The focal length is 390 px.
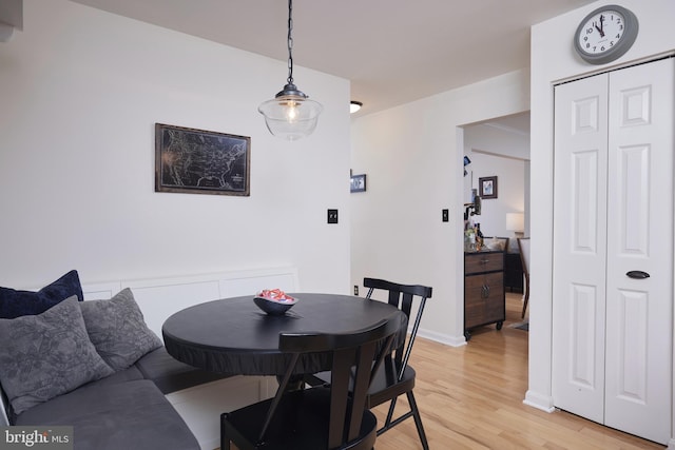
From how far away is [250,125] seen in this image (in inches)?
114

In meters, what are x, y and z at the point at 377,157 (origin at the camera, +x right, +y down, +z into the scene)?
(0.46, -0.78, 4.52)

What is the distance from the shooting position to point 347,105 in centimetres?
346

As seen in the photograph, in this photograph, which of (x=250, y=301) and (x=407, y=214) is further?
(x=407, y=214)

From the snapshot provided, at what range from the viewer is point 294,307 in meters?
1.94

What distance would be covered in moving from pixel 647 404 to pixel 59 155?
11.3 ft

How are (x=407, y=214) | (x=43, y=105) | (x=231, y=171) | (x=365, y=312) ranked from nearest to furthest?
1. (x=365, y=312)
2. (x=43, y=105)
3. (x=231, y=171)
4. (x=407, y=214)

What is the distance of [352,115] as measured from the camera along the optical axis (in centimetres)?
476

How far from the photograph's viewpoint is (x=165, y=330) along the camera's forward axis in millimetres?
1505

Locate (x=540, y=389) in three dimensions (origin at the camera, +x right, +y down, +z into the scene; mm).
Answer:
(1293, 1048, 2498)

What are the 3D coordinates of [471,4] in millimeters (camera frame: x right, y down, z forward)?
(775, -1271, 2262)

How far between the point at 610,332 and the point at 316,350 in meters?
1.95

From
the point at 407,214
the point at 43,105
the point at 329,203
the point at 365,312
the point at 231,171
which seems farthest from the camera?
the point at 407,214

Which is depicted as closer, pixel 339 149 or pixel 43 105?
pixel 43 105

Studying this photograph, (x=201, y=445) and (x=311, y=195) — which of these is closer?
(x=201, y=445)

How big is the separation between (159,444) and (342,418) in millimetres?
574

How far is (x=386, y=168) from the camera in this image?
4.41 meters

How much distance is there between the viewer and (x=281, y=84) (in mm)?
3064

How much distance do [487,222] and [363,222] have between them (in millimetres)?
4369

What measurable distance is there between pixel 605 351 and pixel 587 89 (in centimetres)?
151

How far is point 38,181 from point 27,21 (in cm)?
86

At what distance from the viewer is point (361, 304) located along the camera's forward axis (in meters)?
2.01

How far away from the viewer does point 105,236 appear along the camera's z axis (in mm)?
2301
